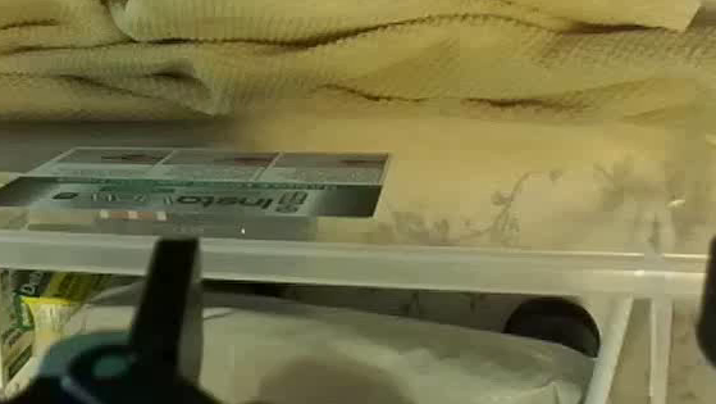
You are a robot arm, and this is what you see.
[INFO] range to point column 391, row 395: 45.4 centimeters.
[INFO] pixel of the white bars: column 659, row 387
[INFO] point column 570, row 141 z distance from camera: 50.5 centimeters.
